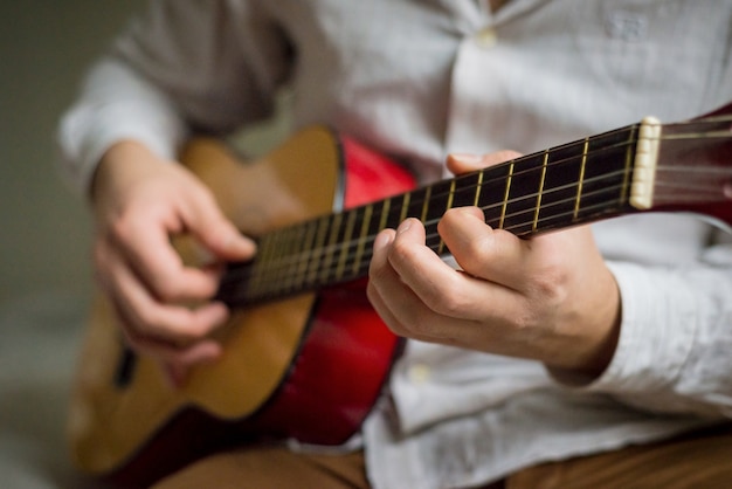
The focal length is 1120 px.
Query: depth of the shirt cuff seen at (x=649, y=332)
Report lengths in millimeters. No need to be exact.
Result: Around 664 millimeters
